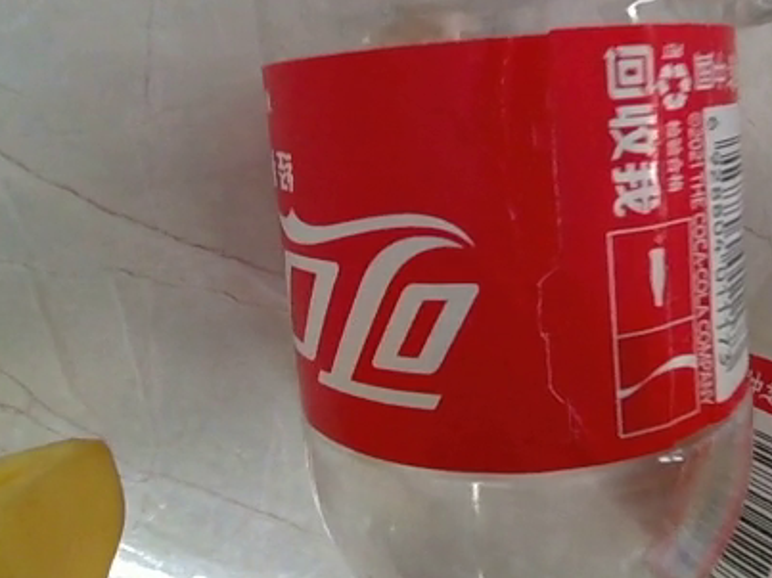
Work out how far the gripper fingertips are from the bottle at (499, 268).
about 32 millimetres

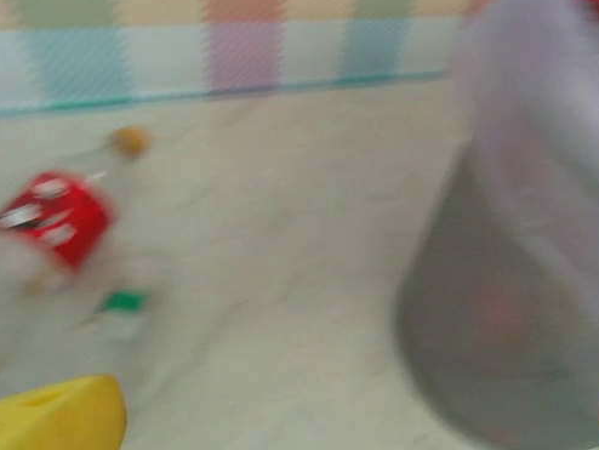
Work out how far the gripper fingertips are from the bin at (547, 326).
about 171 millimetres

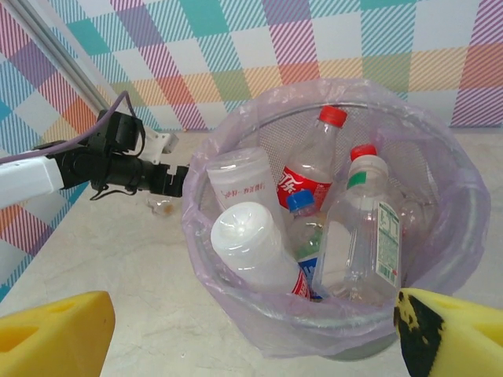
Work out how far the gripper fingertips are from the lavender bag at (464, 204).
about 227 millimetres

